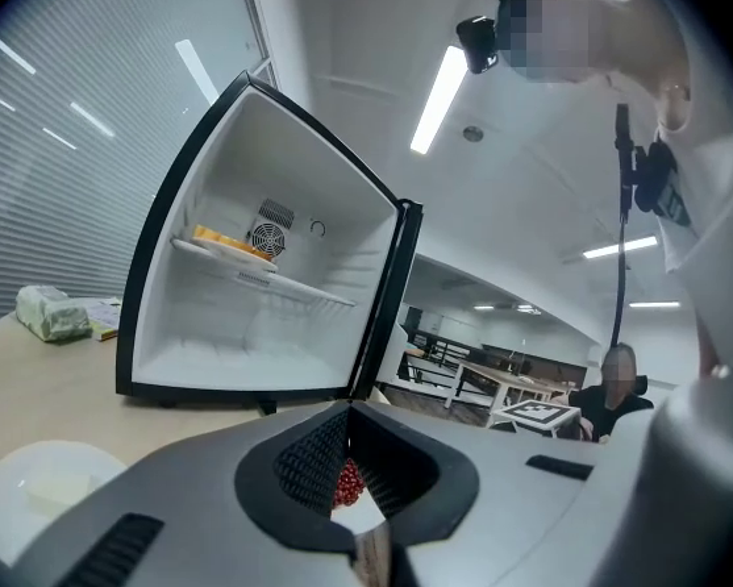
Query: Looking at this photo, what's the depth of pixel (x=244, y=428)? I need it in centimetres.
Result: 6.4cm.
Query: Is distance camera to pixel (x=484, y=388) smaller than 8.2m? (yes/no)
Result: Yes.
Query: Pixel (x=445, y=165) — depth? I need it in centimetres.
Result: 259.9cm.
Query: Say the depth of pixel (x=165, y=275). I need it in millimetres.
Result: 201mm.
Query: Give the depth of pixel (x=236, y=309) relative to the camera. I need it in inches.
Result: 15.8in.
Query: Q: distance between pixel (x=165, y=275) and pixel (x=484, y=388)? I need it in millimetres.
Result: 4765mm.
